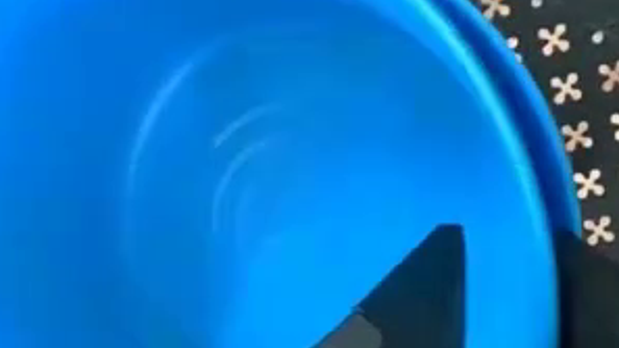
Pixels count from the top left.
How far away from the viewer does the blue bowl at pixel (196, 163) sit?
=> 15.4 centimetres
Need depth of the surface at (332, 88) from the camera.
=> 13.8 centimetres
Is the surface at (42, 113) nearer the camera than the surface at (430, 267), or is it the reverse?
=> The surface at (430, 267)
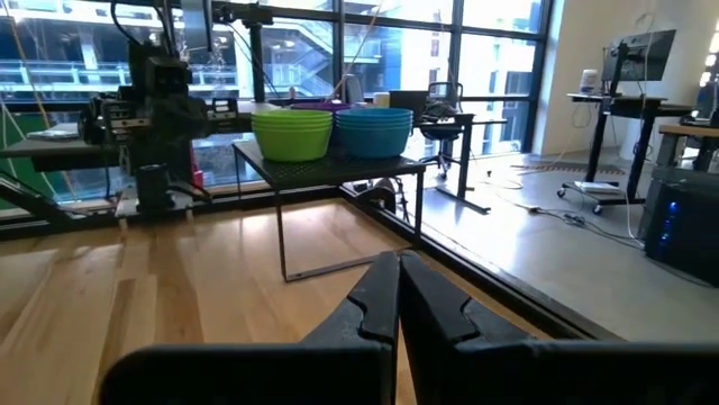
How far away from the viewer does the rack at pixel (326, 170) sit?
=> 49.8 centimetres
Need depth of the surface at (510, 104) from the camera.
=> 504.0 centimetres
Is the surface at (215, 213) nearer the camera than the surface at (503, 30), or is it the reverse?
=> The surface at (215, 213)
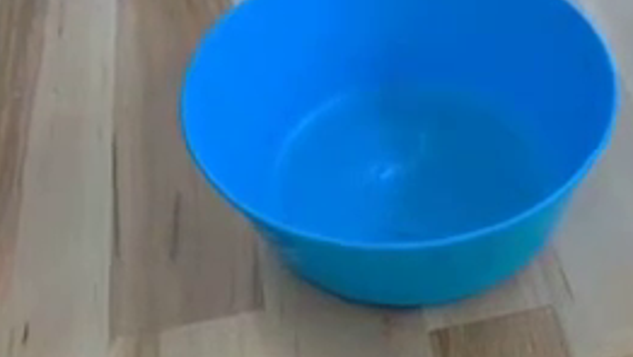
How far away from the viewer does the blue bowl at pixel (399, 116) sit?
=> 27.6 centimetres
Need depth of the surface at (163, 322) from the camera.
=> 24.0 centimetres
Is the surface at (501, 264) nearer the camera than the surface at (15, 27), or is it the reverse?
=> The surface at (501, 264)
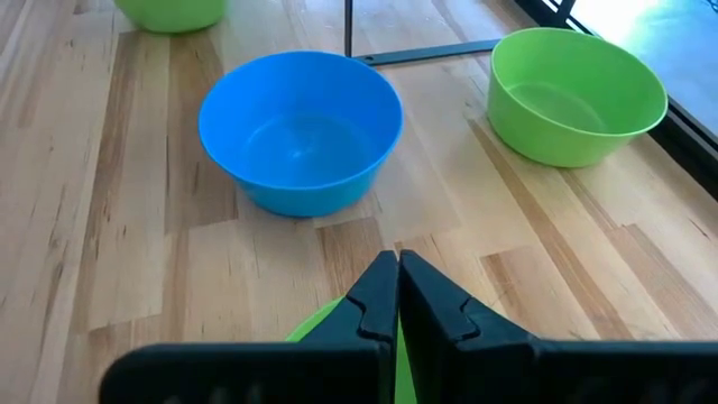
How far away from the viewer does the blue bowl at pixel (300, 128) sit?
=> 26.8 centimetres
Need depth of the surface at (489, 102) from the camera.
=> 27.9 centimetres
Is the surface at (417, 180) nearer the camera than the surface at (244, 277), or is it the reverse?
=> The surface at (244, 277)
